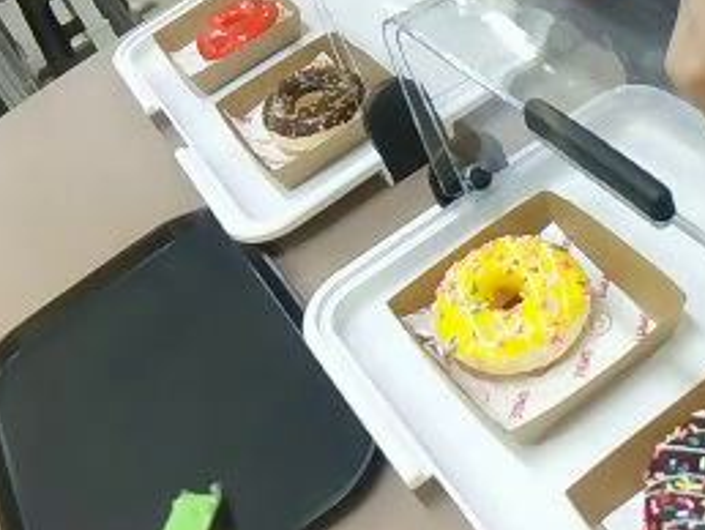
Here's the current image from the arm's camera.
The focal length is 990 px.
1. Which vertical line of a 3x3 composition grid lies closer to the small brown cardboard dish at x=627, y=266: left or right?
right
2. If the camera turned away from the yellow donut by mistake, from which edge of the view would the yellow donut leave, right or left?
right
